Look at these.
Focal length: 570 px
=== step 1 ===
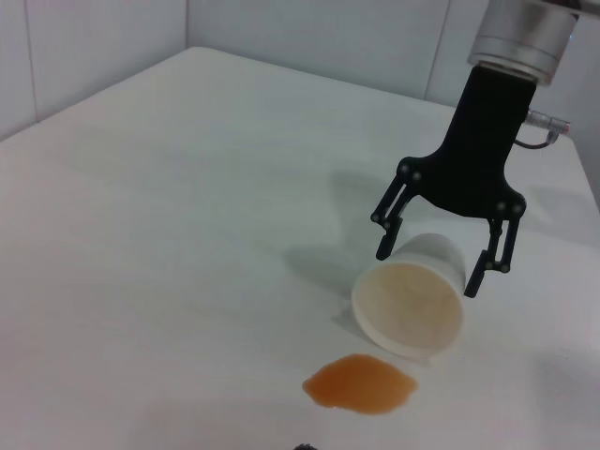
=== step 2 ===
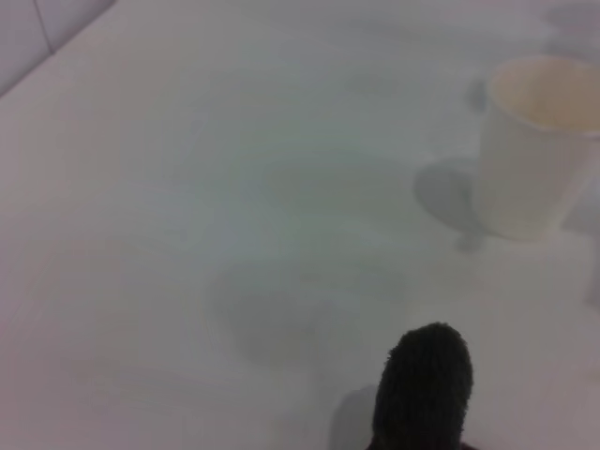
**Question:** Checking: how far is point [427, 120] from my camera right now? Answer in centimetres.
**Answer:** About 40.5 cm.

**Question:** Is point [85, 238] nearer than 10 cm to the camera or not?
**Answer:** No.

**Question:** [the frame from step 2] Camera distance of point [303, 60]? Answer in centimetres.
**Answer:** About 45.9 cm.

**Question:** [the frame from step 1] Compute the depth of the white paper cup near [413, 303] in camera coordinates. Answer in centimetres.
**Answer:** About 42.4 cm.

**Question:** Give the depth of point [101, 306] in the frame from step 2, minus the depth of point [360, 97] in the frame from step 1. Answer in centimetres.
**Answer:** -54.5 cm.

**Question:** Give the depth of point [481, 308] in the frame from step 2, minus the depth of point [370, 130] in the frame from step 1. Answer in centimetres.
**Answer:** -43.7 cm.

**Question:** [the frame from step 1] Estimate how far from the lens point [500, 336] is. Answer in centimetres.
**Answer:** About 42.8 cm.

